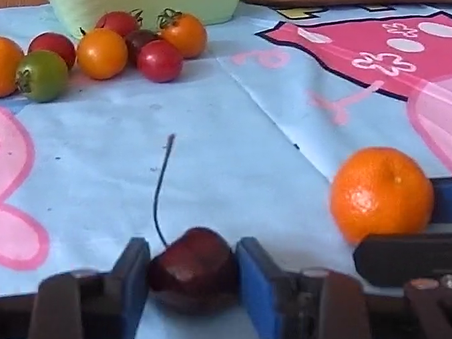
### If the left and right halves of the photo were swapped, would the green tomato at (41, 72) end up in the right half?
yes

### If a hook dragged the green tomato at (41, 72) horizontally until it lined up with the picture's centre, would it move left or right?
right

### A hand reaching in from which edge of the photo is more likely to knock the orange tomato at (100, 51), left or right?
left

